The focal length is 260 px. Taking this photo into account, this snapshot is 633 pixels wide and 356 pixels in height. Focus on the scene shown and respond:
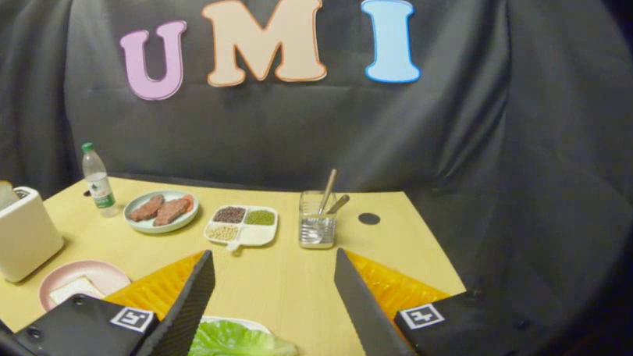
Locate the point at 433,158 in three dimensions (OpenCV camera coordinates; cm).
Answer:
(37.8, -6.1, 76.3)

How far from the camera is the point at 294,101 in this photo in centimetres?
70.2

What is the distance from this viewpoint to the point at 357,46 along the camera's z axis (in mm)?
622

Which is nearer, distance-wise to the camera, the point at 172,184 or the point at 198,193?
the point at 198,193

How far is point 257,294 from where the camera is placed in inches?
15.04

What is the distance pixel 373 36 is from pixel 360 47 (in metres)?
0.056

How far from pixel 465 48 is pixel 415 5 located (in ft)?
0.698

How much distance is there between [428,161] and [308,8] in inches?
25.15

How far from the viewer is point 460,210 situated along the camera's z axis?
31.92 inches

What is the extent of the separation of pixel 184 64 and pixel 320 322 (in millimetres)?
829

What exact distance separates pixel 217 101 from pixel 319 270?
60.7cm

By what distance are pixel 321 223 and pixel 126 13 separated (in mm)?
1002

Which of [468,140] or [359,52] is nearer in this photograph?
[359,52]

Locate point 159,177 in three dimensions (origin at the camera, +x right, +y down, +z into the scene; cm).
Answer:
(-57.9, 1.1, 82.7)

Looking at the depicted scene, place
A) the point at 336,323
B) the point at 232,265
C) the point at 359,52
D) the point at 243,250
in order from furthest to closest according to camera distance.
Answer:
the point at 359,52, the point at 243,250, the point at 232,265, the point at 336,323

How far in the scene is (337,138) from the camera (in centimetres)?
75.2

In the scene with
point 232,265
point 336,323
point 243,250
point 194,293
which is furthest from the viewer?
point 243,250

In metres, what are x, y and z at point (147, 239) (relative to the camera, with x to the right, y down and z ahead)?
(-0.377, 0.173, 0.478)

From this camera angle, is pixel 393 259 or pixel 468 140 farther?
pixel 468 140

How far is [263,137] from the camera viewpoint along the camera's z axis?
2.473ft

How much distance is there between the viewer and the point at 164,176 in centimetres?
82.7

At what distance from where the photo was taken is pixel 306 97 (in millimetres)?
696

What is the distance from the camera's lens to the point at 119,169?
0.797m
